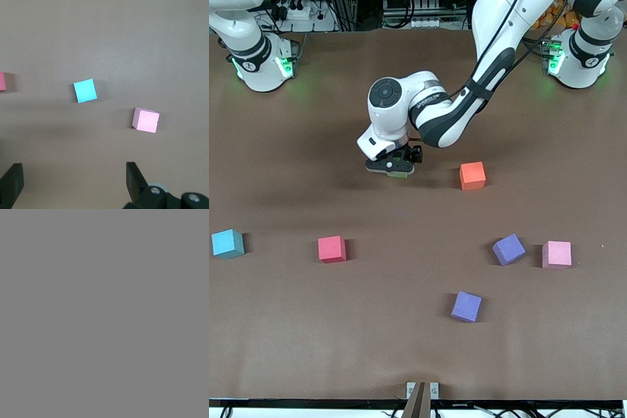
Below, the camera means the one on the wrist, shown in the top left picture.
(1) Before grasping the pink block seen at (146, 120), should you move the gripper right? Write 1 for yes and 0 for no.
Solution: 1
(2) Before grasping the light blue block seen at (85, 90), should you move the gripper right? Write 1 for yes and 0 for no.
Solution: 1
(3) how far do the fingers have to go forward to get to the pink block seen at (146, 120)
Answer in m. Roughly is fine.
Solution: Estimated 0.37 meters.
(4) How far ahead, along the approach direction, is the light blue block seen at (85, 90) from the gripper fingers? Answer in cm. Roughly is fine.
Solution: Still 37 centimeters.
